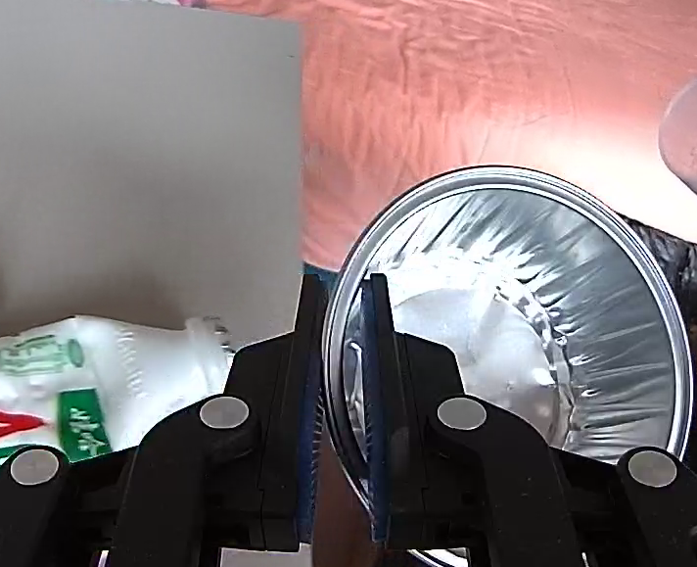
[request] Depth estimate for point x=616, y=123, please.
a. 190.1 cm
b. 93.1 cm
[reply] b.
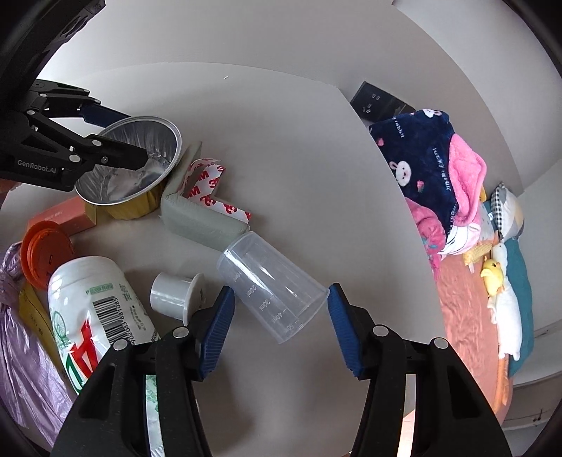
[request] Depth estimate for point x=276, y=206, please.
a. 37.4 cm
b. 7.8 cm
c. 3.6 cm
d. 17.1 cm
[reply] d.
